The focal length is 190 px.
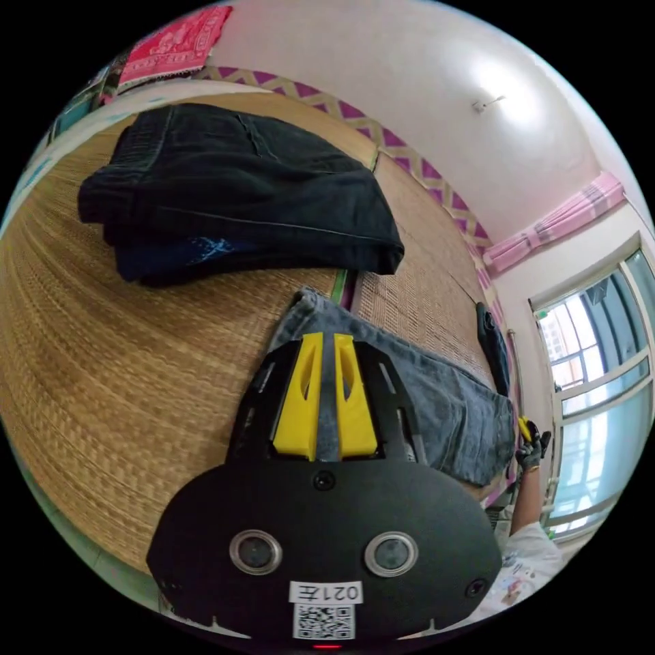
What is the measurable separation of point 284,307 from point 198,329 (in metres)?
0.089

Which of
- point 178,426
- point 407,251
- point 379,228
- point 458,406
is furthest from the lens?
point 407,251

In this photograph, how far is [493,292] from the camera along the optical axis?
1179 mm

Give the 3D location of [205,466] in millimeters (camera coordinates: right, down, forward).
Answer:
(-105, 109, 114)

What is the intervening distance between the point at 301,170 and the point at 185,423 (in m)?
0.246

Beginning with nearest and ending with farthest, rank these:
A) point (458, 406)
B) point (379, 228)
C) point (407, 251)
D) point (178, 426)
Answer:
point (178, 426) < point (379, 228) < point (458, 406) < point (407, 251)

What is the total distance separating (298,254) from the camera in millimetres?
191

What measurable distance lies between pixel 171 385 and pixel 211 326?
0.204ft

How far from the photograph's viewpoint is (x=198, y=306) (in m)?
0.151

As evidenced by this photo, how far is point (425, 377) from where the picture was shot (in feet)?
0.955

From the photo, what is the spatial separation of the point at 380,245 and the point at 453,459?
1.326 ft

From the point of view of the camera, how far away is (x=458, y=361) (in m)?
0.400

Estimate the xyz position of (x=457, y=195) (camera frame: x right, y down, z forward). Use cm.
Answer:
(102.9, -113.0, 112.8)

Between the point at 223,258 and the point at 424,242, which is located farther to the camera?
the point at 424,242

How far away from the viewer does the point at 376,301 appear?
0.294 metres

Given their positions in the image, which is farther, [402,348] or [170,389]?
[402,348]

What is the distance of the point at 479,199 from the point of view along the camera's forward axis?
3.523 ft

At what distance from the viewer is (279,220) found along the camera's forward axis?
0.467 ft

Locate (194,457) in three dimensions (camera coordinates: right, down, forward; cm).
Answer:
(-11.2, 10.1, 11.3)

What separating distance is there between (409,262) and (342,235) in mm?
282

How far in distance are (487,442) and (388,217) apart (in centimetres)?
60.8

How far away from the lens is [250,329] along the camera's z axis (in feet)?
0.568
